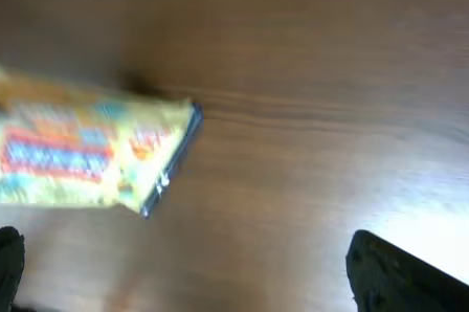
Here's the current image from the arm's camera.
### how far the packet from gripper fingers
185 mm

